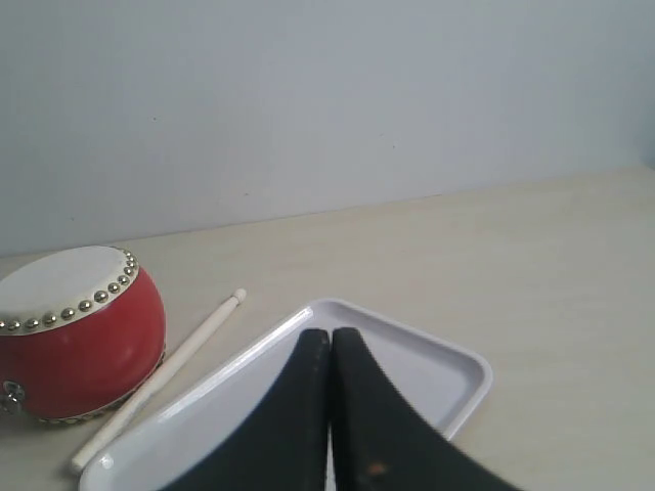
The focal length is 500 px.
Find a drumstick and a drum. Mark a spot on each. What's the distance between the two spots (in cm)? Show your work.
Drumstick: pixel (165, 375), depth ≈ 43.8 cm
Drum: pixel (77, 331), depth ≈ 37.6 cm
Gap across the image ≈ 6.8 cm
Depth gap = 43.8 − 37.6 = 6.2 cm
Distance = √(gap across the image² + depth gap²) = √(6.8² + 6.2²) = 9.2 cm
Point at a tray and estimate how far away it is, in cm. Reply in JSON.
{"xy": [450, 382], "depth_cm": 39.0}
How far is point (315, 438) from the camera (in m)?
0.073
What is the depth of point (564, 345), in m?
0.407
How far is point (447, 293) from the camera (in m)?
0.491
